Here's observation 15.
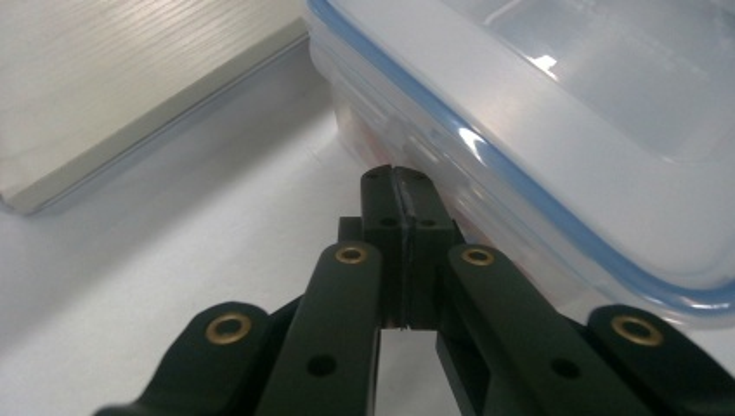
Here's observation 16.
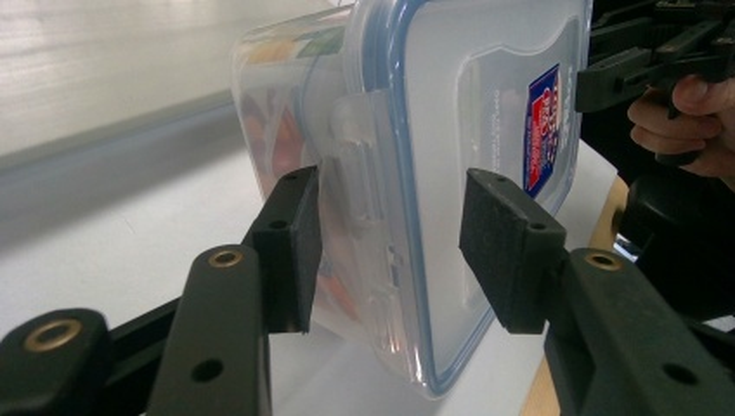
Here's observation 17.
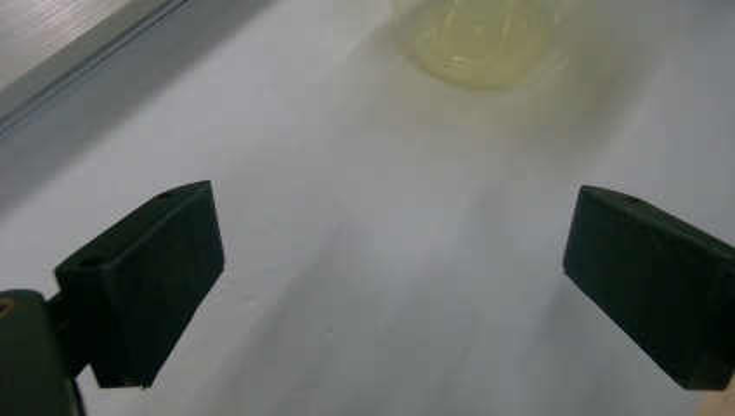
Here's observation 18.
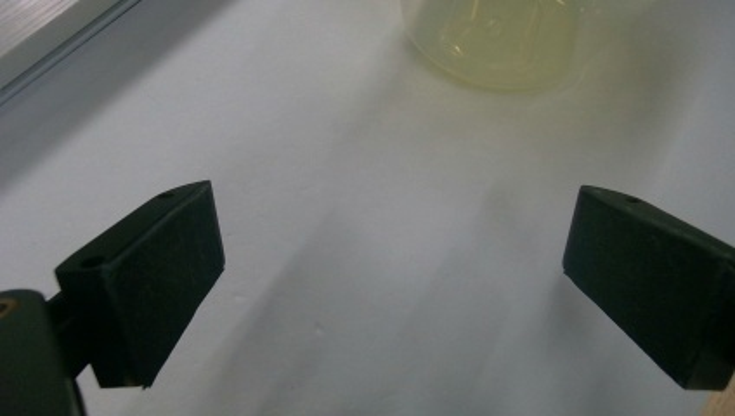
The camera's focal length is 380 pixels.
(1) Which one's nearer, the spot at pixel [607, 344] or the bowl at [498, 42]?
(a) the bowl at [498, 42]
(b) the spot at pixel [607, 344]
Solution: b
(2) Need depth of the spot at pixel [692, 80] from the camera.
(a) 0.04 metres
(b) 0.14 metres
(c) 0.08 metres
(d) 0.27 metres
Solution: b
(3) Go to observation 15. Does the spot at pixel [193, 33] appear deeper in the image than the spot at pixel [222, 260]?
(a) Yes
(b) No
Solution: a
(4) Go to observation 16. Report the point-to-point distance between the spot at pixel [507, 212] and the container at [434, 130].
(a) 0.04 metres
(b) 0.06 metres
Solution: a
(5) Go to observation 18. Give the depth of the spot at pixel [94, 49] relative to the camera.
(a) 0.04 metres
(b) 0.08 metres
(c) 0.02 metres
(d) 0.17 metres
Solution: d
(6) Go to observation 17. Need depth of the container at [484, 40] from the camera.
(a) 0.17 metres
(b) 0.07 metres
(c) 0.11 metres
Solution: a
